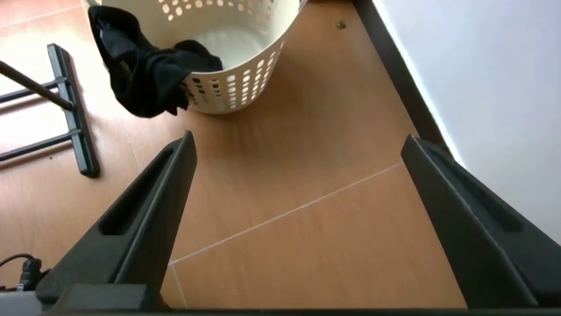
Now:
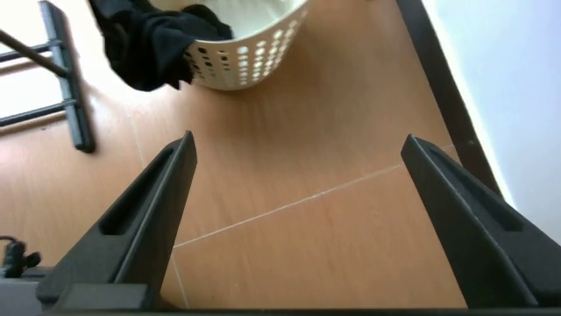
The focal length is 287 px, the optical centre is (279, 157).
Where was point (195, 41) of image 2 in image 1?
[191, 73]
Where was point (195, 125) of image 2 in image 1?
hidden
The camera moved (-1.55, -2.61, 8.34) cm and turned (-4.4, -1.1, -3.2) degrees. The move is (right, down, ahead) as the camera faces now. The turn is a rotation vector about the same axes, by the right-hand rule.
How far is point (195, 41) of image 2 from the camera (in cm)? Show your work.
Match in image 1: (191, 73)
Lens distortion: small
Without the rotation = (191, 73) rotated by (4.4, 1.1, 3.2) degrees = (200, 44)
Parallax in x = 200 - 195 = 5 px, too small to triangulate
Depth ~ 52.5 cm
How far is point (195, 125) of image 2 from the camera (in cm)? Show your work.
Match in image 1: hidden, so can't triangulate
Depth ~ 89.9 cm
